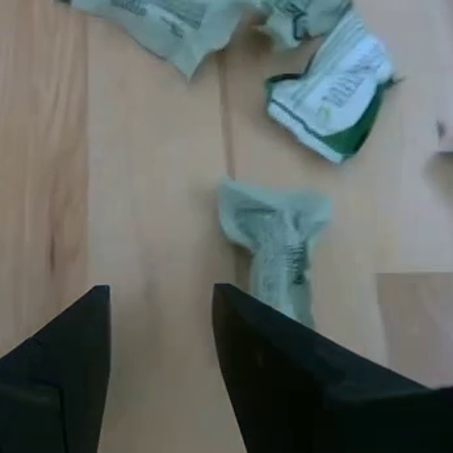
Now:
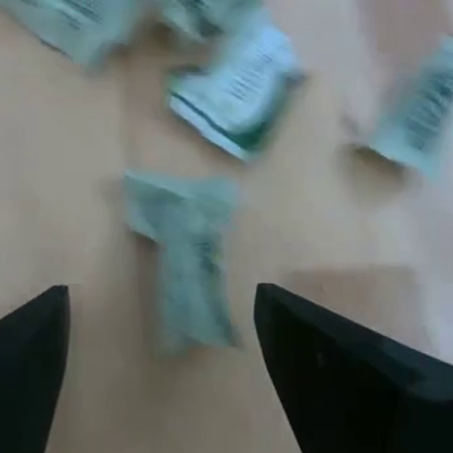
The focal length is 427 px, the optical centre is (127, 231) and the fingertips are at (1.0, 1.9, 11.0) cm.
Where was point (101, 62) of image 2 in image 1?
[203, 69]
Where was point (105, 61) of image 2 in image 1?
[206, 67]
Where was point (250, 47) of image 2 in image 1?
[345, 53]
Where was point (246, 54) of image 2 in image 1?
[341, 60]
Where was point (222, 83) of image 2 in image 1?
[318, 89]
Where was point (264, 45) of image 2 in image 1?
[359, 50]
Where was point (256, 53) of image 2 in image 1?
[351, 58]
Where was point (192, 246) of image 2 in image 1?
[281, 256]
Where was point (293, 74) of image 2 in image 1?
[386, 78]
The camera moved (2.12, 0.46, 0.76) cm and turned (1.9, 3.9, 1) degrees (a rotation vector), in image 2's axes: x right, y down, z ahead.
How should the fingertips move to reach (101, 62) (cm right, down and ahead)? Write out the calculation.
Same point in image 1: (203, 69)
Lens distortion: small
Without the rotation = (203, 69) rotated by (-1.9, -3.9, -1) degrees = (170, 85)
Shift in x = 170 - 101 = 69 px
Pixels from centre = 170 - 127 = 43 px
Depth = (focal length · move right - pixels from centre · move ahead) / shift = (427 · 2.12 - 43 · 0.76) / 69 = (905.24 - 32.68) / 69 = 872.56 / 69 = 12.6 cm
Right of the camera = (x - centre x) · depth / focal length = (101 - 127) · 12.6 / 427 = -0.8 cm
Down from the camera = (y - centre y) · depth / focal length = (62 - 231) · 12.6 / 427 = -5.0 cm
From the fingertips = (right, down, depth) - fingertips = (-0.8, -5.0, 12.6) - (1.0, 1.9, 11.0) = (-1.8, -6.9, 1.6) cm
Would the fingertips close on that exact spot? no
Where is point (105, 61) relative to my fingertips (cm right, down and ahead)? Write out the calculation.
Same point in image 1: (206, 67)
Lens distortion: small
Without the rotation = (206, 67) rotated by (-1.9, -3.9, -1) degrees = (173, 84)
Shift in x = 173 - 105 = 68 px
Pixels from centre = 173 - 127 = 46 px
Depth = (focal length · move right - pixels from centre · move ahead) / shift = (427 · 2.12 - 46 · 0.76) / 68 = (905.24 - 34.96) / 68 = 870.28 / 68 = 12.8 cm
Right of the camera = (x - centre x) · depth / focal length = (105 - 127) · 12.8 / 427 = -0.7 cm
Down from the camera = (y - centre y) · depth / focal length = (61 - 231) · 12.8 / 427 = -5.1 cm
From the fingertips = (right, down, depth) - fingertips = (-0.7, -5.1, 12.8) - (1.0, 1.9, 11.0) = (-1.7, -7.0, 1.8) cm
Would the fingertips close on that exact spot? no
